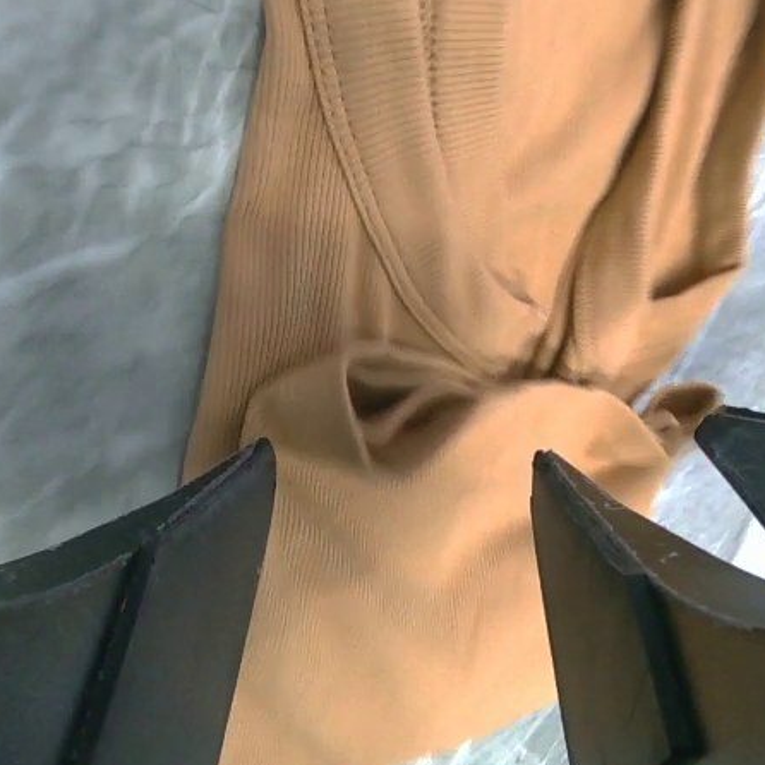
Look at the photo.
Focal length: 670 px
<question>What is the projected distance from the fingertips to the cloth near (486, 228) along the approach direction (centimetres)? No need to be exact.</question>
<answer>7 cm</answer>
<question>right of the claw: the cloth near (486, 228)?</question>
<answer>yep</answer>
